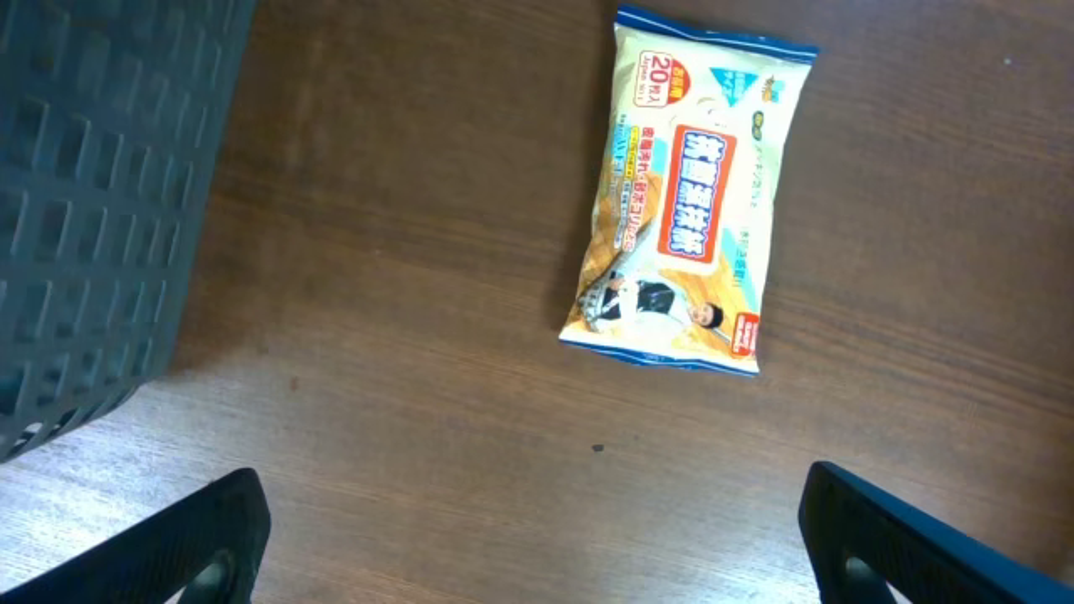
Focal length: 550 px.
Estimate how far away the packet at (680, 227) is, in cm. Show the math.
Real size ≈ 22.6 cm
Opposite edges: (655, 365), (717, 32)
Size in pixels = √((717 − 655)² + (365 − 32)²) = 339 px
Distance from the camera = focal length × real size ÷ size in pixels = 550 × 22.6 ÷ 339 = 36.7 cm
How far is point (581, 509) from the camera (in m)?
0.384
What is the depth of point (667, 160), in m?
0.348
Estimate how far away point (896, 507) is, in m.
0.074
